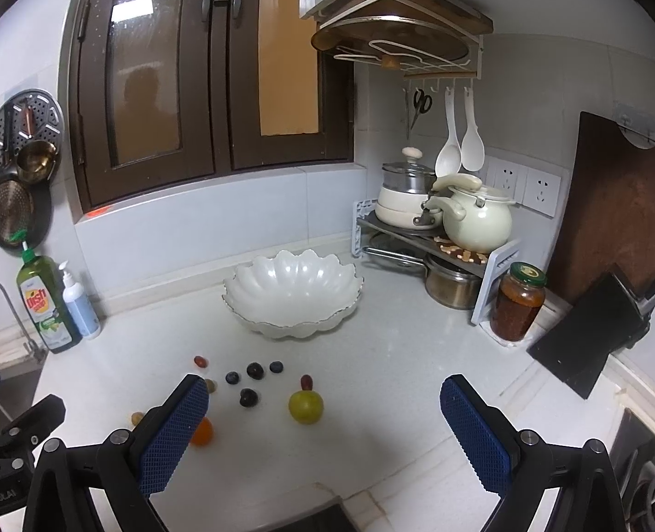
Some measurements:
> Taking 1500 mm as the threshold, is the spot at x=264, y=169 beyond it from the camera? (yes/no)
No
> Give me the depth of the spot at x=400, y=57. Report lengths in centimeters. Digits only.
45.0
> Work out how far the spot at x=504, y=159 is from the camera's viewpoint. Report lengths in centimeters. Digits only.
53.3
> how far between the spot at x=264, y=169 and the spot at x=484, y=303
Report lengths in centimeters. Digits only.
60.8
